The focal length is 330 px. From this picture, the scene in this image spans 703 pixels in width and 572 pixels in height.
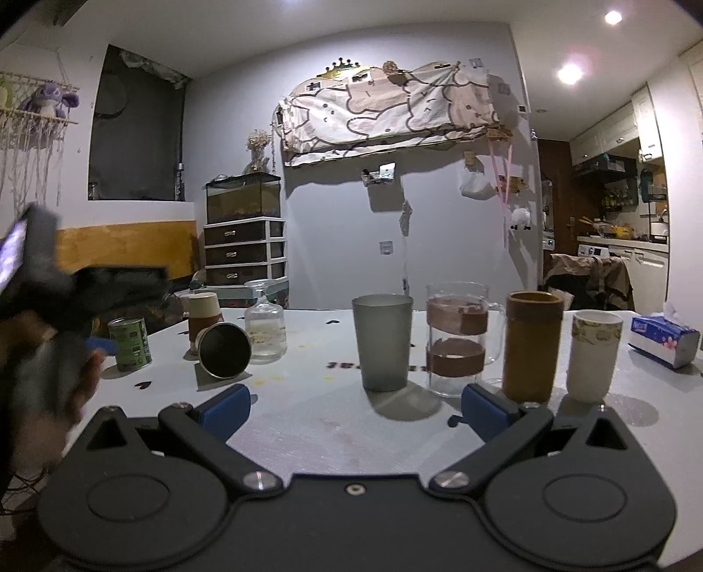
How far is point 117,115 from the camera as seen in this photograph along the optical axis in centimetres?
101.5

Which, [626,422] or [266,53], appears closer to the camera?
[626,422]

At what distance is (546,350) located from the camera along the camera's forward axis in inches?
12.51

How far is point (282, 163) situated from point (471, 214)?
0.874 m

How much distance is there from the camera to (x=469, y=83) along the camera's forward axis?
1.073 metres

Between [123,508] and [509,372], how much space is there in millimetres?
385

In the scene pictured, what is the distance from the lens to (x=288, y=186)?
1.416m

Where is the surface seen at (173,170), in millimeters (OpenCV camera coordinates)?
(-1012, -739, 1468)

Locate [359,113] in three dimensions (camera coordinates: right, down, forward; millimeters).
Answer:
(4, -826, 1237)

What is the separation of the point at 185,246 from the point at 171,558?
1739 millimetres

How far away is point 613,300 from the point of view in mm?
1104

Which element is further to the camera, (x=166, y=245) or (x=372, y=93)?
(x=166, y=245)

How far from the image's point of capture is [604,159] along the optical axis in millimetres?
2041

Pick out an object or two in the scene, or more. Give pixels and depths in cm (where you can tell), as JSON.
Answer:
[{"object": "white cup", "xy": [593, 354], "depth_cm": 28.6}, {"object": "grey tumbler", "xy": [383, 341], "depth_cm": 38.3}, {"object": "glass mug", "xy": [459, 339]}, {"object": "brown cylinder", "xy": [533, 346], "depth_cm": 32.3}, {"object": "tissue pack", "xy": [664, 339]}]

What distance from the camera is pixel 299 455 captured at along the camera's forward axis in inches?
10.86

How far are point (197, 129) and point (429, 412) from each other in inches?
72.25

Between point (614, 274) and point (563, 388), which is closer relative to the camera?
point (563, 388)

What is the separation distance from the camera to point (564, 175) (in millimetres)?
2756
